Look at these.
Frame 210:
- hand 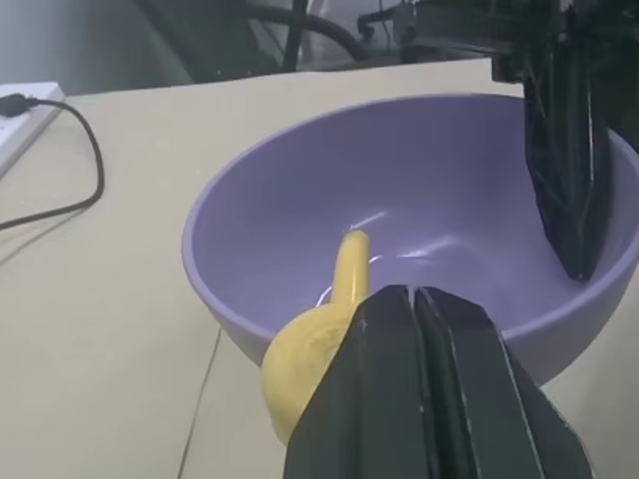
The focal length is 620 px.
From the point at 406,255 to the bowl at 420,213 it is 0.7 inches.
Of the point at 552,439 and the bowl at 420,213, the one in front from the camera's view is the point at 552,439.
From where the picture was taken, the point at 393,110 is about 9.6 inches away.
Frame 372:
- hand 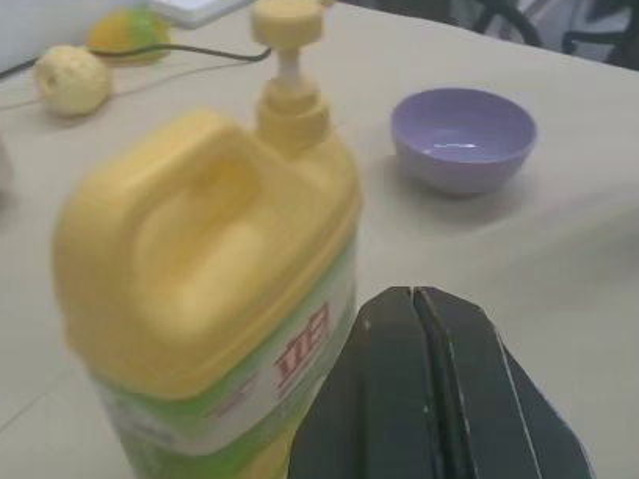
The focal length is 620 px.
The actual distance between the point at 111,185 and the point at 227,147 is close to 1.6 inches.
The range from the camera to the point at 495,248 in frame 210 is 9.0 inches.
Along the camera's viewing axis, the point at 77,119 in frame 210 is 28.0 inches out.
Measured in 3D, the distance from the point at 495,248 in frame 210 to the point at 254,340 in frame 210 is 4.2 inches.
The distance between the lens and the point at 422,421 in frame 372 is 2.5 inches.
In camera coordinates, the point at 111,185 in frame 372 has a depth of 7.8 inches.
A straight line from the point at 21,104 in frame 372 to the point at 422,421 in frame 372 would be 27.4 inches long.
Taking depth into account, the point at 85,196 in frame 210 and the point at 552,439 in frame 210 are 23.0 inches apart.
